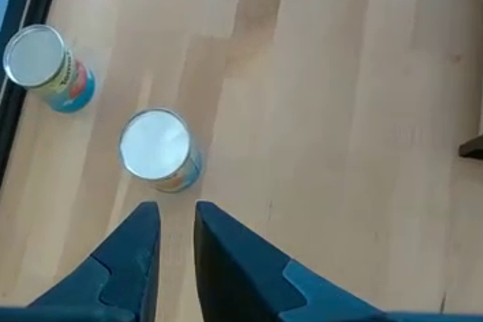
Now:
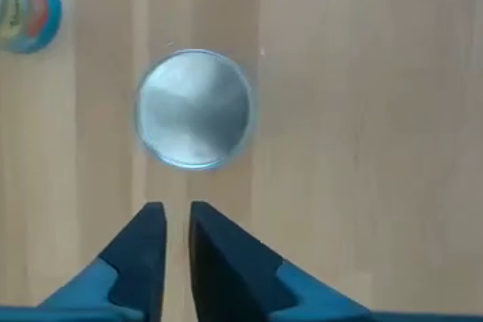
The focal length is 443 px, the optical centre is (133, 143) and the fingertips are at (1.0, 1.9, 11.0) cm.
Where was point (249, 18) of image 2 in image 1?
[210, 114]
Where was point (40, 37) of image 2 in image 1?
[75, 101]
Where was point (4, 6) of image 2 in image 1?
[61, 68]
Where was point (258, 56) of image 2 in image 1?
[212, 140]
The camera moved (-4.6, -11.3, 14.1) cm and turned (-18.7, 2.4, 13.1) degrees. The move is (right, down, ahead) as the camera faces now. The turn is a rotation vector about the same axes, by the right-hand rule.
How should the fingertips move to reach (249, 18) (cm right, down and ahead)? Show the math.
Same point in image 1: (210, 114)
Lens distortion: small
Corrected for the turn = (210, 114) rotated by (18.7, -2.4, -13.1) degrees = (170, -55)
Parallax in x = 170 - 249 = -79 px
Pixels from centre = 170 - 133 = 37 px
Depth = (focal length * move right - pixels from centre * move ahead) / parallax = (443 * (-4.6) - 37 * 14.1) / (-79) = (-2037.8 - 521.7) / (-79) = -2559.5 / (-79) = 32.4 cm
Right of the camera = (x - centre x) * depth / focal length = (249 - 133) * 32.4 / 443 = 8.5 cm
Down from the camera = (y - centre y) * depth / focal length = (18 - 143) * 32.4 / 443 = -9.1 cm
From the fingertips = (right, down, depth) - fingertips = (8.5, -9.1, 32.4) - (1.0, 1.9, 11.0) = (7.5, -11.0, 21.4) cm
Would closing now pinch that exact spot? no
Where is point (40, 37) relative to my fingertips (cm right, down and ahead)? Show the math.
Same point in image 1: (75, 101)
Lens distortion: small
Corrected for the turn = (75, 101) rotated by (18.7, -2.4, -13.1) degrees = (24, -36)
Parallax in y = -36 - 37 = -73 px
Pixels from centre = -36 - 143 = -179 px
Depth = (focal length * move down - pixels from centre * move ahead) / parallax = (443 * (-11.3) - (-179) * 14.1) / (-73) = (-5005.9 - (-2523.9)) / (-73) = -2482 / (-73) = 34.0 cm
Right of the camera = (x - centre x) * depth / focal length = (40 - 133) * 34.0 / 443 = -7.1 cm
Down from the camera = (y - centre y) * depth / focal length = (37 - 143) * 34.0 / 443 = -8.1 cm
From the fingertips = (right, down, depth) - fingertips = (-7.1, -8.1, 34.0) - (1.0, 1.9, 11.0) = (-8.1, -10.0, 23.0) cm
Would closing now pinch that exact spot? no
